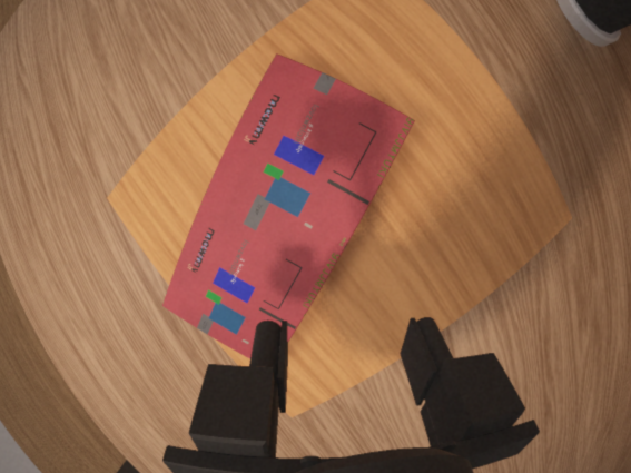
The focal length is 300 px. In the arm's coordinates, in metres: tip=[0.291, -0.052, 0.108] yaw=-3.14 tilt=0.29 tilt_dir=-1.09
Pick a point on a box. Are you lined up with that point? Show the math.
Box: at (283, 203)
Going straight down, the gripper lands at: (345, 262)
Offset right in the image ≈ -0.046 m
Offset up in the image ≈ 0.047 m
Image right, in the arm's axes = (cos(yaw), sin(yaw)) = (cos(-3.14), sin(-3.14)) = (-1.000, -0.002)
Image up, in the arm's axes = (-sin(yaw), cos(yaw)) = (0.002, -1.000)
Move = offset right · image right + offset up · image up = -0.046 · (-1.000, -0.002) + 0.047 · (0.002, -1.000) = (0.046, -0.047) m
New position = tip + move = (0.291, -0.052) + (0.046, -0.047) = (0.337, -0.099) m
Distance to move = √(0.046² + (-0.047)²) = 0.066 m
Lined up (within 0.02 m)? 0.066 ≥ 0.02, so no
